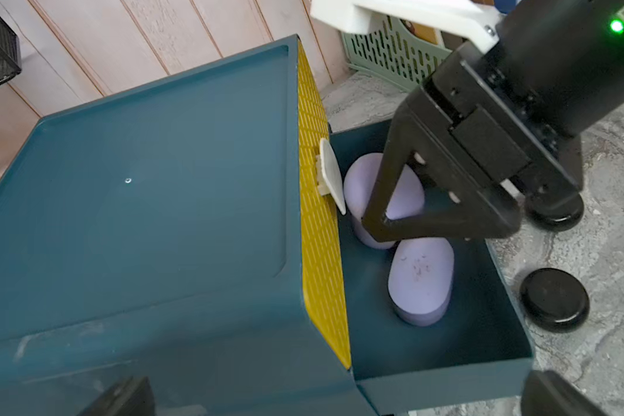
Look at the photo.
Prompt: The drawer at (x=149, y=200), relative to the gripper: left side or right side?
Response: To line up with the drawer at (x=149, y=200), the gripper must shift left.

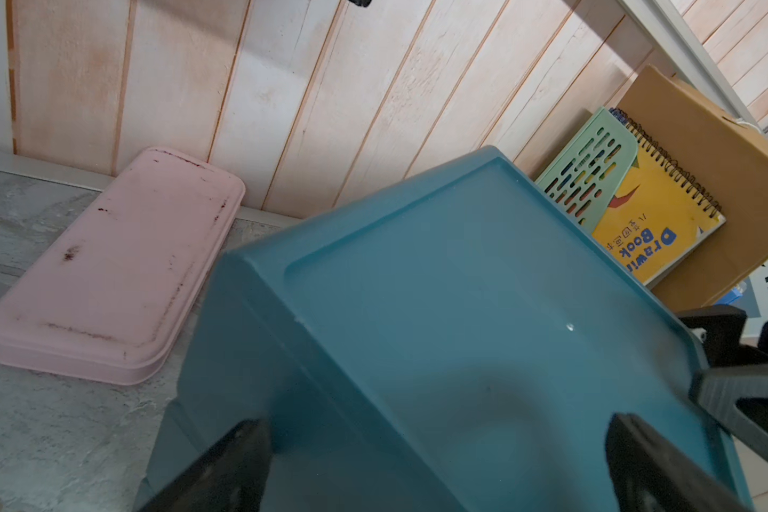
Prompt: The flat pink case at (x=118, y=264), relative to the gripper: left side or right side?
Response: To line up with the flat pink case at (x=118, y=264), the gripper must shift left.

